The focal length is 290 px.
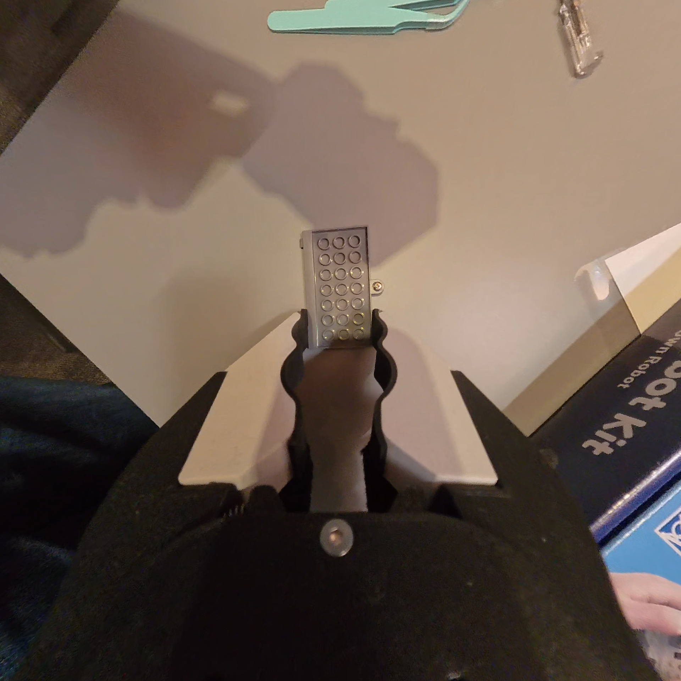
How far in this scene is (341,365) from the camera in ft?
0.52

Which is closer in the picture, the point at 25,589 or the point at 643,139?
the point at 643,139

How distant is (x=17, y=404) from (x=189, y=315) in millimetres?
252

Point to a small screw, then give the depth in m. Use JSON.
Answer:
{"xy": [376, 285], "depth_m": 0.152}

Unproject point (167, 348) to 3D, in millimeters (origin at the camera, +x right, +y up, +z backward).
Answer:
(-99, -4, -164)

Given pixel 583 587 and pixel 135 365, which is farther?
pixel 135 365

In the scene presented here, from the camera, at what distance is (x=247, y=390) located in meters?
0.09

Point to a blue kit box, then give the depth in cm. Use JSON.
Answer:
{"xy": [608, 435], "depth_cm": 11.8}

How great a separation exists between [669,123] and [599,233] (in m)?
0.06

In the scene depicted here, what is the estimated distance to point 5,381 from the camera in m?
0.29

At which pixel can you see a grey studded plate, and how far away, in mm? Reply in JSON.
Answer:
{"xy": [339, 280], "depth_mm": 152}

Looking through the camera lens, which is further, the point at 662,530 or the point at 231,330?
the point at 231,330

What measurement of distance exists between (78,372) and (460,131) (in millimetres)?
1219

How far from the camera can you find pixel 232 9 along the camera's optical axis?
0.15m

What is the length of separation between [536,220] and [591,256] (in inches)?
1.31

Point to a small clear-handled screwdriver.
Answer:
(578, 44)

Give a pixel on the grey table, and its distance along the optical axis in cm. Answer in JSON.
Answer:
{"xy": [479, 166], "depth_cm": 14.7}

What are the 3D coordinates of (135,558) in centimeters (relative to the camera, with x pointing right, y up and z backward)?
(-3.6, -3.8, -5.0)

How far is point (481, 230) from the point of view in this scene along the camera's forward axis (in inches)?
5.87

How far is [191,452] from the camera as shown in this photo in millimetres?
67

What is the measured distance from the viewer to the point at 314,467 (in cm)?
16.2

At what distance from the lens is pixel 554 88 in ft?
0.47
